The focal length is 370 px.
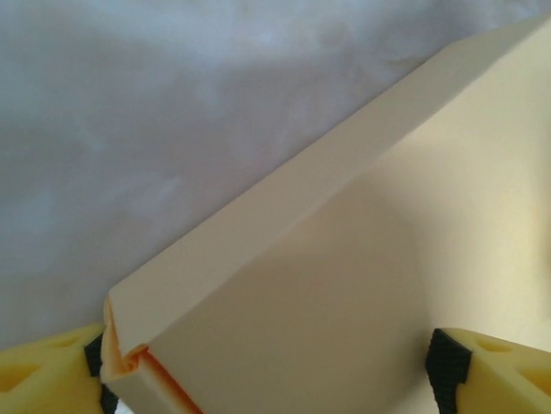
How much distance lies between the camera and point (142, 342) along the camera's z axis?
0.066m

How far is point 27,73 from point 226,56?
5.0 cm

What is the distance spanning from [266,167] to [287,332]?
2.11 inches

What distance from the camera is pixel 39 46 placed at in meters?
0.087

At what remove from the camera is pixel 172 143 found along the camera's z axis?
102 millimetres

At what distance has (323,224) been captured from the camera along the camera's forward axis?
0.079 meters

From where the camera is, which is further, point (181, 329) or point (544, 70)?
point (544, 70)

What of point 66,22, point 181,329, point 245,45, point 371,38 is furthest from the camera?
point 371,38

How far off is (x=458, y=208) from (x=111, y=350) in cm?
8.7

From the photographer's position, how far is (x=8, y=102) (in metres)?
0.085

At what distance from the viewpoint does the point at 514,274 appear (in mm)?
109

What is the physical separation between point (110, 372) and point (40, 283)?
0.038m

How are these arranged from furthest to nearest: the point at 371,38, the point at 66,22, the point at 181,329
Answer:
the point at 371,38, the point at 66,22, the point at 181,329

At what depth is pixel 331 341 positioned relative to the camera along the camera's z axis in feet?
0.272

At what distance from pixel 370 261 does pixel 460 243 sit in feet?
0.097

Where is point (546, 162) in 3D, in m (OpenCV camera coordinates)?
(0.081, -0.013, 0.110)

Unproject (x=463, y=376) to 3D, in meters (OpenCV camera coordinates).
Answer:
(0.040, 0.036, 0.078)

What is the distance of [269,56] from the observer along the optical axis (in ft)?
0.370

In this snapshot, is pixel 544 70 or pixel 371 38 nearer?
pixel 544 70

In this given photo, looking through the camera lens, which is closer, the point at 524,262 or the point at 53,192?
the point at 53,192

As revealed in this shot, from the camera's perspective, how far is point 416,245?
0.091m

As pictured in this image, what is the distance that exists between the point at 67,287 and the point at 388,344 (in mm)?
81

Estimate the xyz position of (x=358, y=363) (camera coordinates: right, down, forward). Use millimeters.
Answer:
(19, 37, 87)
